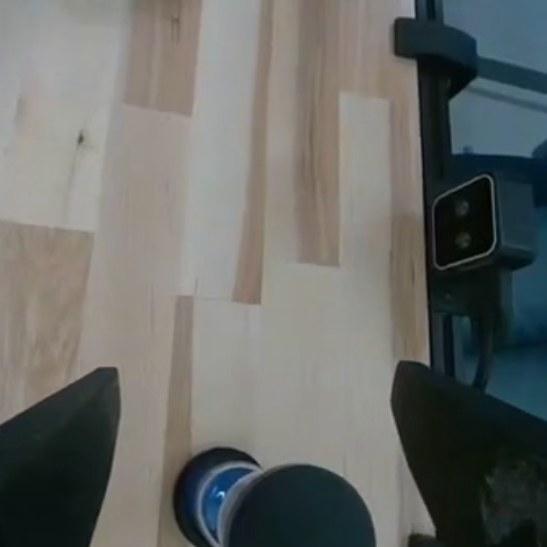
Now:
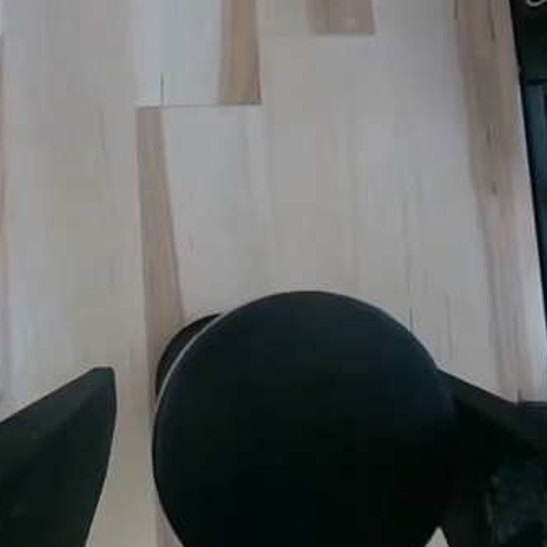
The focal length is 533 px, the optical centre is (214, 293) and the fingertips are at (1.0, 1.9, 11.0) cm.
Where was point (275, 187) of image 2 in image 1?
[264, 363]
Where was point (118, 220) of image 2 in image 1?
[155, 373]
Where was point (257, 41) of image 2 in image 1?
[262, 262]
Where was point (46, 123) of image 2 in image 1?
[115, 298]
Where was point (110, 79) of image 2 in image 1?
[162, 273]
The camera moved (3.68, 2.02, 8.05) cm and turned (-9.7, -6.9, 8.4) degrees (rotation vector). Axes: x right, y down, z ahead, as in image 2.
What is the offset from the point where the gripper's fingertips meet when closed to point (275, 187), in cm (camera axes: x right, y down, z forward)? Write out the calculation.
Same point in image 1: (264, 363)
Lens distortion: small
Corrected for the turn = (264, 363) rotated by (9.7, 6.9, -8.4) degrees = (332, 260)
Shift in y = 260 - 187 = 73 px
Pixels from centre = 260 - 293 = -33 px
Depth = (focal length * move down - pixels from centre * move ahead) / shift = (533 * 2.02 - (-33) * 8.05) / 73 = (1076.66 - (-265.65)) / 73 = 1342.31 / 73 = 18.4 cm
Right of the camera = (x - centre x) * depth / focal length = (275 - 214) * 18.4 / 533 = 2.1 cm
Down from the camera = (y - centre y) * depth / focal length = (187 - 293) * 18.4 / 533 = -3.7 cm
From the fingertips = (right, down, depth) - fingertips = (2.1, -3.7, 18.4) - (1.0, 1.9, 11.0) = (1.1, -5.6, 7.4) cm
Would the fingertips close on that exact spot? no
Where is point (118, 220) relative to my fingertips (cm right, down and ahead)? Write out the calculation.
Same point in image 1: (155, 373)
Lens distortion: small
Corrected for the turn = (155, 373) rotated by (9.7, 6.9, -8.4) degrees = (225, 285)
Shift in x = 225 - 118 = 107 px
Pixels from centre = 225 - 214 = 11 px
Depth = (focal length * move right - pixels from centre * move ahead) / shift = (533 * 3.68 - 11 * 8.05) / 107 = (1961.44 - 88.55) / 107 = 1872.89 / 107 = 17.5 cm
Right of the camera = (x - centre x) * depth / focal length = (118 - 214) * 17.5 / 533 = -3.2 cm
Down from the camera = (y - centre y) * depth / focal length = (220 - 293) * 17.5 / 533 = -2.4 cm
From the fingertips = (right, down, depth) - fingertips = (-3.2, -2.4, 17.5) - (1.0, 1.9, 11.0) = (-4.2, -4.3, 6.5) cm
Would the fingertips close on that exact spot? no
